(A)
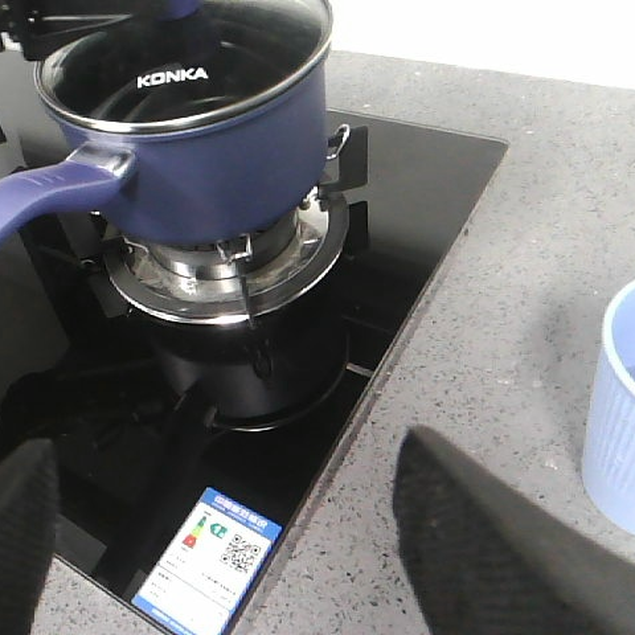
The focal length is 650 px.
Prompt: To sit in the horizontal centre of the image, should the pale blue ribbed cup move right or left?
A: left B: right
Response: A: left

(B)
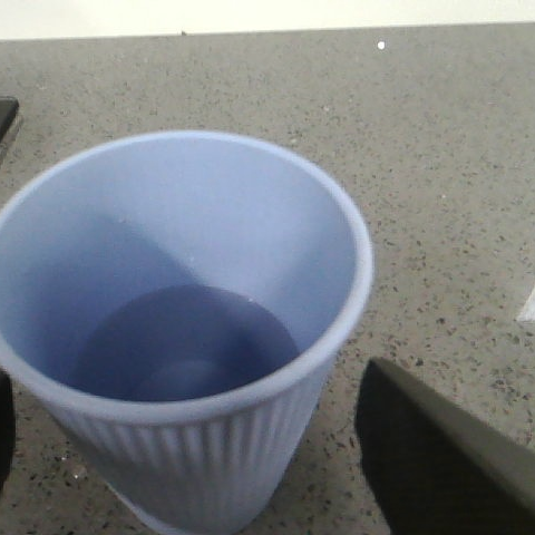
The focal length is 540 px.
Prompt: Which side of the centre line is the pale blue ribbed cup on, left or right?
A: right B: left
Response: B: left

